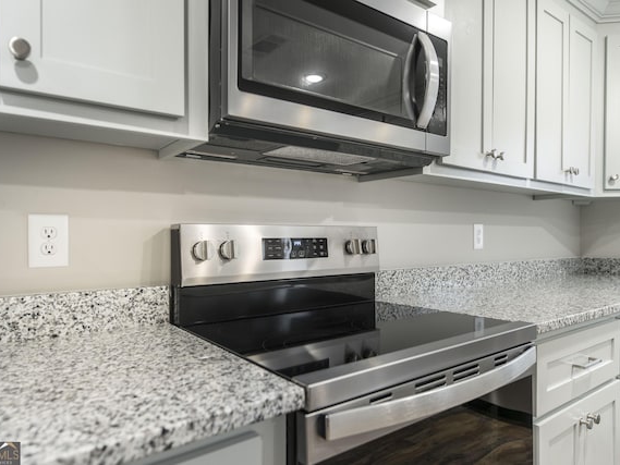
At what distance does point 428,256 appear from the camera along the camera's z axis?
167 cm

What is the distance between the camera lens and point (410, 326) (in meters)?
1.05

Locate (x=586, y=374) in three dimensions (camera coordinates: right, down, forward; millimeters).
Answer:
(799, 410, 1246)

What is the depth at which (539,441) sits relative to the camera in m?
1.07

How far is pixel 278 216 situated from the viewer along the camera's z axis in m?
1.27

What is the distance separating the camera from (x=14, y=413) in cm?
51

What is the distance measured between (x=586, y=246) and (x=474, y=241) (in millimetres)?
1130

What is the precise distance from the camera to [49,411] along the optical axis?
1.69 feet

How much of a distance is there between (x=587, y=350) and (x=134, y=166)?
53.5 inches

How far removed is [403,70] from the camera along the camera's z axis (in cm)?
110

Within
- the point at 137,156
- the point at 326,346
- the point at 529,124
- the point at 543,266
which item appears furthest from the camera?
the point at 543,266

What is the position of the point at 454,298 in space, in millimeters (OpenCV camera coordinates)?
(495, 228, 1464)

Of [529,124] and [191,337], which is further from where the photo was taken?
[529,124]

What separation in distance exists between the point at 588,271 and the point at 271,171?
216 cm

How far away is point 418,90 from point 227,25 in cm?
54

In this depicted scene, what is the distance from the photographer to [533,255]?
2.20 metres

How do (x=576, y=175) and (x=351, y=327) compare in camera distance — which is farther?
(x=576, y=175)

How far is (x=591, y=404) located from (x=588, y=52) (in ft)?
5.11

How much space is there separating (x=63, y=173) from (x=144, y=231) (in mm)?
217

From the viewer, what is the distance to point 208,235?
1041mm

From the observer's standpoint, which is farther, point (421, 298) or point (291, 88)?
point (421, 298)

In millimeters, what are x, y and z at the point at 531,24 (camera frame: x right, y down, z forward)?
(834, -785, 1622)

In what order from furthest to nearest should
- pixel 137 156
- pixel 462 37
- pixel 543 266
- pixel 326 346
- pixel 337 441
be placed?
pixel 543 266 → pixel 462 37 → pixel 137 156 → pixel 326 346 → pixel 337 441
